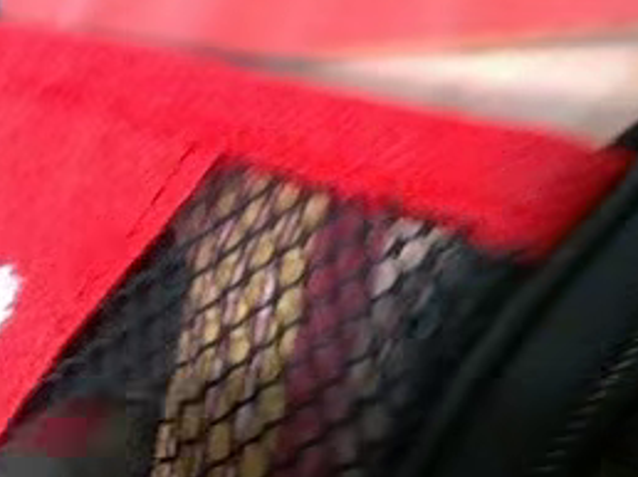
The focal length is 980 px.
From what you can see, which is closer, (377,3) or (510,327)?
(510,327)

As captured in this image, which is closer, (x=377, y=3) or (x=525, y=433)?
(x=525, y=433)

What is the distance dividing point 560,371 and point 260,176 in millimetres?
40

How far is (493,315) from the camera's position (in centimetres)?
8.1

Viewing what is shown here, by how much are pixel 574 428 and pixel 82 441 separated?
0.139 feet

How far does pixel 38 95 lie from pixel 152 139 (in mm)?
25

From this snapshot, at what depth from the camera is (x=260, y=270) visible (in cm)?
9.9

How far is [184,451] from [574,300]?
4.2cm

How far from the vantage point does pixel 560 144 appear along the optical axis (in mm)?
84

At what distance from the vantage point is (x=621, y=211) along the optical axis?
0.080m

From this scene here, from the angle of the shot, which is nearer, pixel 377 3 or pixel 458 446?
pixel 458 446

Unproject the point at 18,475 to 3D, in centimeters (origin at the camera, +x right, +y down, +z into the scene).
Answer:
(-2.5, 2.0, 7.8)

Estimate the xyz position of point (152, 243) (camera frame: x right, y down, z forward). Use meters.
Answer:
(-0.019, 0.001, 0.110)

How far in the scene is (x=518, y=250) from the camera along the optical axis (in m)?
0.082

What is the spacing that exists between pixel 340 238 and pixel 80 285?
0.121 feet

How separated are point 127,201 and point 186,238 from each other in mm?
12

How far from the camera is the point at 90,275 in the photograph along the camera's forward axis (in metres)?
0.115

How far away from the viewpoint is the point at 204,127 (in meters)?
0.111

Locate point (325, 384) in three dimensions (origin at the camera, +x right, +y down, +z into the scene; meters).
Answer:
(0.001, 0.014, 0.090)

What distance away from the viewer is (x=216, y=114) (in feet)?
0.364

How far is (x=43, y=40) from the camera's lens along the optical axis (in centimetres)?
13.3
